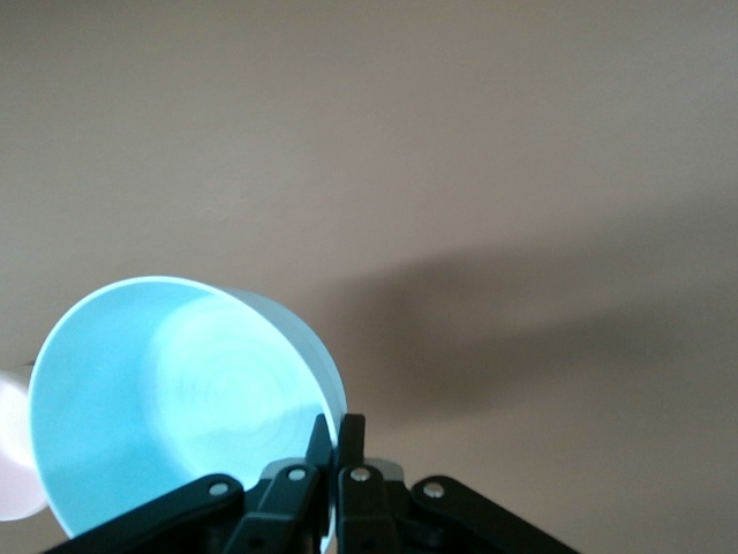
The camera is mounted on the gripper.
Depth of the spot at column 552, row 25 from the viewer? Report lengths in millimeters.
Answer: 301mm
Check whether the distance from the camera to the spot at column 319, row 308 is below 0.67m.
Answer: yes
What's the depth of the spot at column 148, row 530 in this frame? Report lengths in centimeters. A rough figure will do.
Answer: 10cm
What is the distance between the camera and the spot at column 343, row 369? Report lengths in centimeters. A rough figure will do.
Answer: 35cm
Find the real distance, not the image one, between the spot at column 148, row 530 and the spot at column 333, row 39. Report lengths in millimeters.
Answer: 318mm
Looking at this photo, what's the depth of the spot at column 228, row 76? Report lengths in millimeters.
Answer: 331mm
